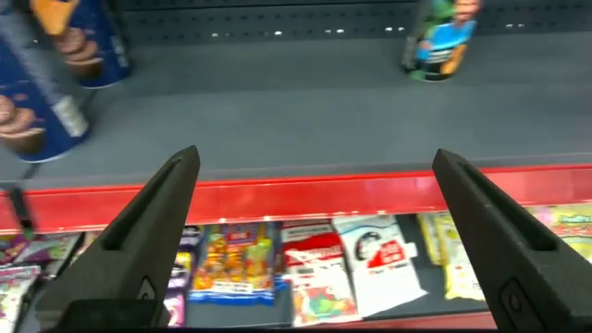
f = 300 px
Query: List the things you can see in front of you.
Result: Cans, snack packets, shelves with a red edge, gripper fingers
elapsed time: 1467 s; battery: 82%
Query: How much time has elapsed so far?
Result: The elapsed time is 1467 seconds.
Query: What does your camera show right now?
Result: Your two dark gripper fingers are in front of a grey shelf with a red front edge, with a few cans standing on it and colourful snack packets on the level below.
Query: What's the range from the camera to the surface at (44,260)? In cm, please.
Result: 64.5
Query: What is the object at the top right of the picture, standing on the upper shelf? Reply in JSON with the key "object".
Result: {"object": "can with a colourful blue and green design"}
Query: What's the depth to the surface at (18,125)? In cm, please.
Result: 25.5
